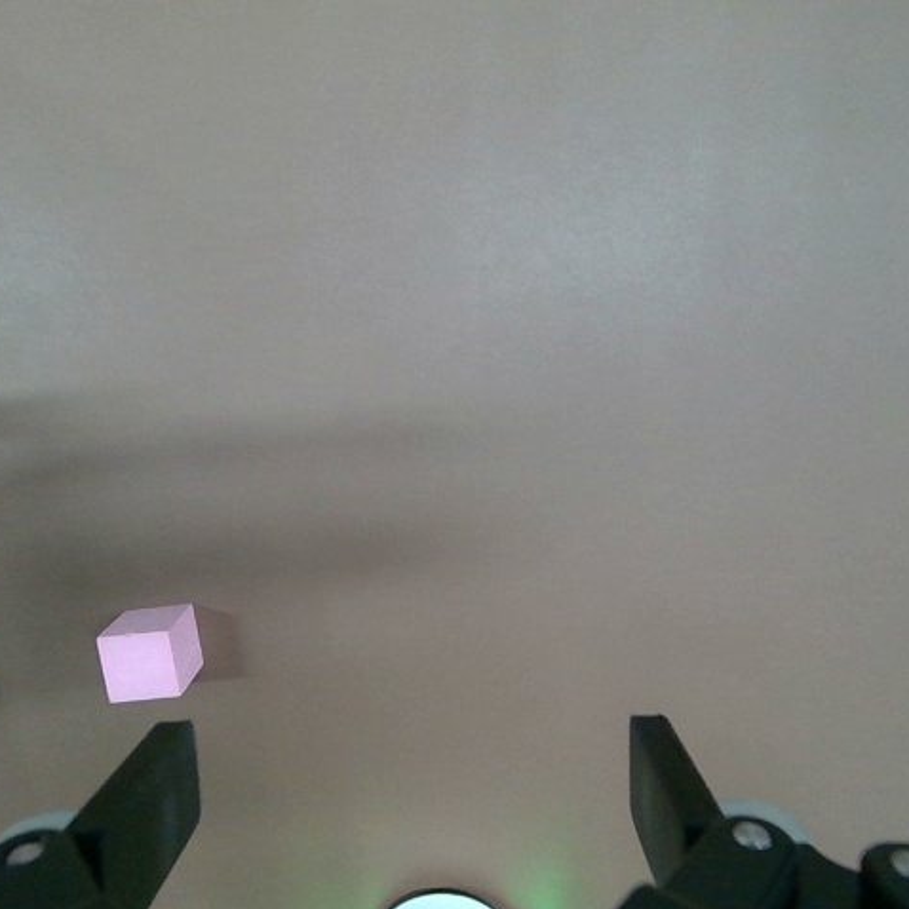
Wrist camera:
If the robot turns its camera a little to the right, does the pink block located at <149, 651> move toward the middle of the view?
(1) no
(2) yes
(1)
Which vertical line of a 3x3 composition grid lies closer to the pink block located at <149, 651>: left or right?
(1) left
(2) right
(1)
